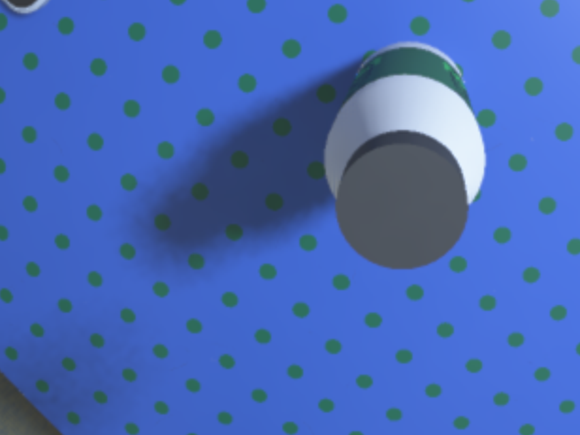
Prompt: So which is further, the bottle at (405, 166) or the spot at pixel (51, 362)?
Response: the spot at pixel (51, 362)

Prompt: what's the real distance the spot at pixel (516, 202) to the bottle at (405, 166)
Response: 14.2 cm

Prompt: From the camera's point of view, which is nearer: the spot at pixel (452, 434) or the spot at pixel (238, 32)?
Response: the spot at pixel (238, 32)

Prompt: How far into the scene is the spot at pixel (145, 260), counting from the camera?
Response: 33.1 cm

